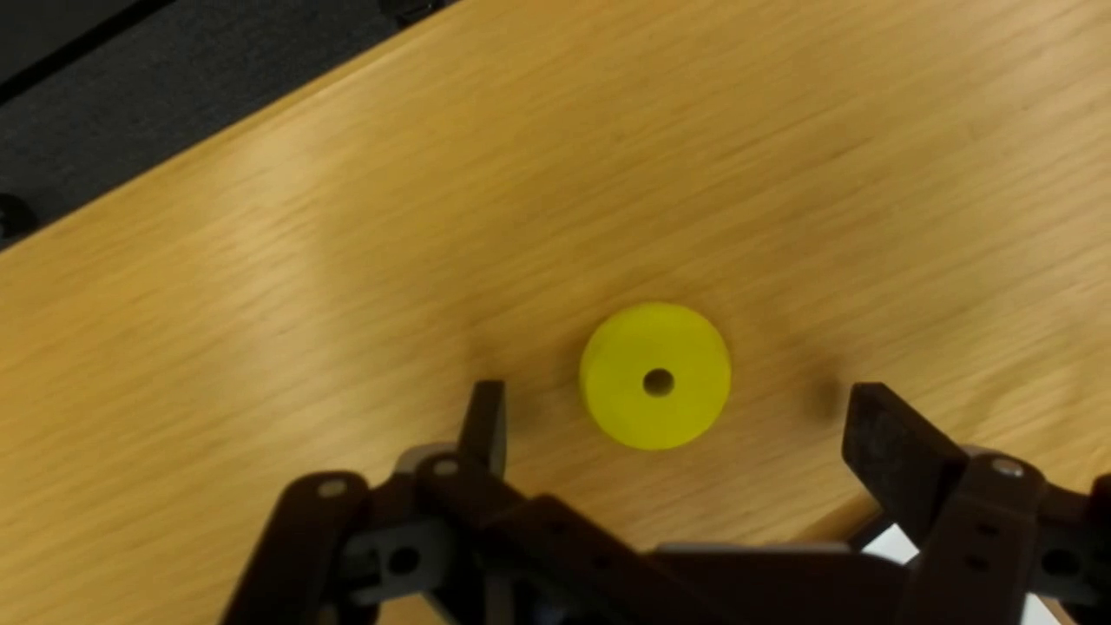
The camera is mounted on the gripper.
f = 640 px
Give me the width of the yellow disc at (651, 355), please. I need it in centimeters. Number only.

4

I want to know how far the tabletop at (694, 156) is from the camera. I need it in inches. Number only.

6

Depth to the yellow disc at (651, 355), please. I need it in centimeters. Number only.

15

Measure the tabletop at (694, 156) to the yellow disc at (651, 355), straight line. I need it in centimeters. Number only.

5

